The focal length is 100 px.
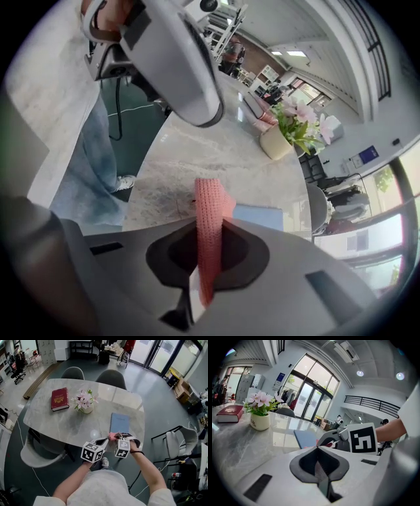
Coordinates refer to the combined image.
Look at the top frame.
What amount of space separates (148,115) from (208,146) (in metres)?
1.314

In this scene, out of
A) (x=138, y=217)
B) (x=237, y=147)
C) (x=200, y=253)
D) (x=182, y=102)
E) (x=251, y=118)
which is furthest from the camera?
(x=251, y=118)

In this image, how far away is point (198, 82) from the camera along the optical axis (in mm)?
39

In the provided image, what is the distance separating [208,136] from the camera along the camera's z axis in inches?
8.53

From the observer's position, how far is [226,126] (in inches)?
10.46

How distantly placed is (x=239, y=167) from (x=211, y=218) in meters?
0.164

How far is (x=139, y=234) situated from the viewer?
51 millimetres

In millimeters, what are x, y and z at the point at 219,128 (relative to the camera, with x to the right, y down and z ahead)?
(19, -100, 247)

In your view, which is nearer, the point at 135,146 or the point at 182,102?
the point at 182,102

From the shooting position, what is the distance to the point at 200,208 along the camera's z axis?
3.05 inches

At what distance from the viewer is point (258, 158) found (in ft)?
0.902

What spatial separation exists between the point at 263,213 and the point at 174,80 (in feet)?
0.806

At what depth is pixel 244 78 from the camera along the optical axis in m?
4.116

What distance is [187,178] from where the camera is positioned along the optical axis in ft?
0.512

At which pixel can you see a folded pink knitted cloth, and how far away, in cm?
[208,216], 7.4 cm

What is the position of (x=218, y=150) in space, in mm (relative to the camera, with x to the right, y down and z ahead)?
(13, -37, 212)

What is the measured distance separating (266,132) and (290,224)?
0.309 m

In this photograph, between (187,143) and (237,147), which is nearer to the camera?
(187,143)
